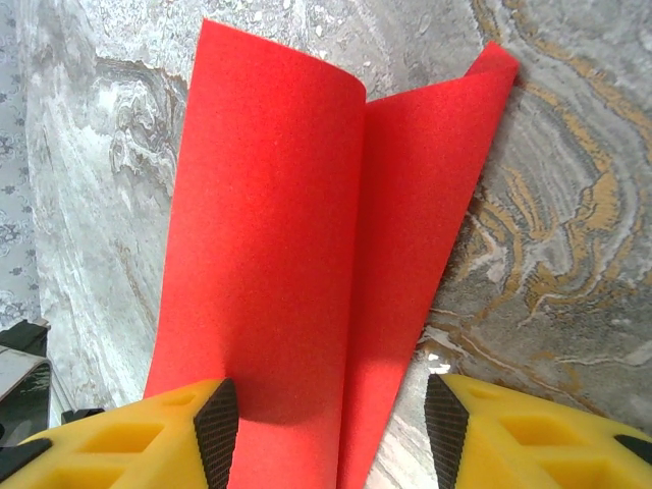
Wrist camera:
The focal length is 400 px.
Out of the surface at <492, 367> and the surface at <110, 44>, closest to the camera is the surface at <492, 367>.
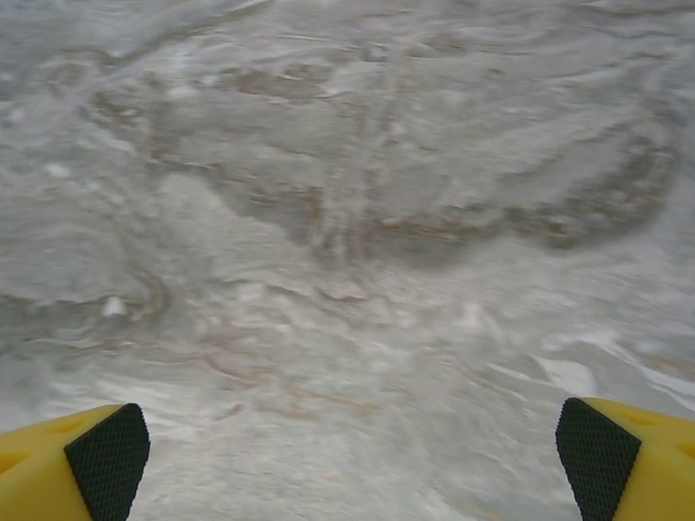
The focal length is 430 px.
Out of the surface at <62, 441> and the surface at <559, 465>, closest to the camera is the surface at <62, 441>.
